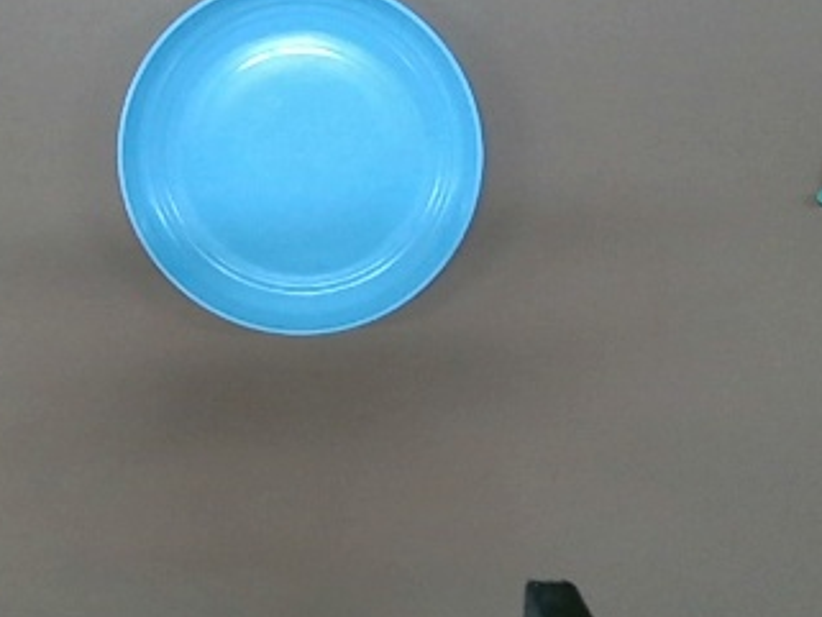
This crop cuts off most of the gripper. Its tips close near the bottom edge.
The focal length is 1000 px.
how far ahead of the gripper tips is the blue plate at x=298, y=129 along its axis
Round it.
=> Approx. 40 cm.
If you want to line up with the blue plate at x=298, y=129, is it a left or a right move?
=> It's right for the blue plate at x=298, y=129.
